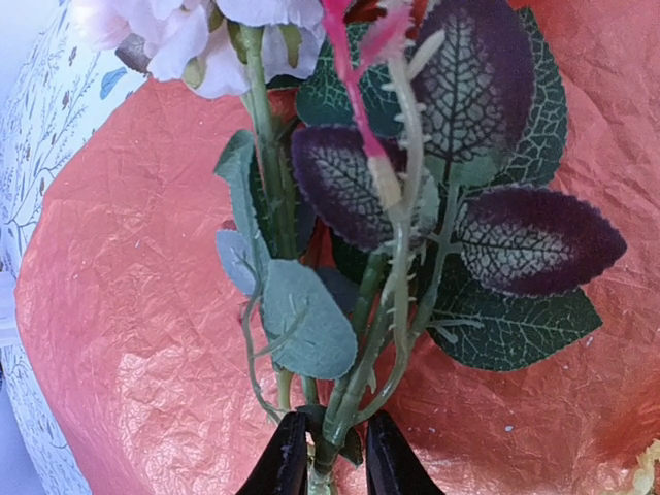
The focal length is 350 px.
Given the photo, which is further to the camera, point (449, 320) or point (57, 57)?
point (57, 57)

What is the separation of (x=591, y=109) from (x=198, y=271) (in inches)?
5.35

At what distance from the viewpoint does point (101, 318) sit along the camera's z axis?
13.2 cm

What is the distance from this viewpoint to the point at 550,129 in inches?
2.50

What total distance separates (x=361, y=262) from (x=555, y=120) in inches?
2.21

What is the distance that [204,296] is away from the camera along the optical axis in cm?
12.4

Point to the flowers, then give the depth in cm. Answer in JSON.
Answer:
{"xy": [356, 341], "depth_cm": 7.0}

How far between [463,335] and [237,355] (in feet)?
0.266

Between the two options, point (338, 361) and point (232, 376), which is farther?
point (232, 376)

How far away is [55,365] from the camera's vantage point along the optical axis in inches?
6.46

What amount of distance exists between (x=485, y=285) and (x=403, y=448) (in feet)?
0.136

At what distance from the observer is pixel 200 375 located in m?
0.126

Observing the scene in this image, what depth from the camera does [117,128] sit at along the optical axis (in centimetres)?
13.2

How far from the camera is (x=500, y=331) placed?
0.067 meters

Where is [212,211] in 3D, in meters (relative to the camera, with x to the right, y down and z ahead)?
(-0.042, -0.012, 0.121)

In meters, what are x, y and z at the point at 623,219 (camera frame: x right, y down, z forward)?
(0.071, -0.007, 0.065)

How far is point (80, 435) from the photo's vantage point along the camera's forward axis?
179 mm

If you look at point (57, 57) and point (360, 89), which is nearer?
point (360, 89)
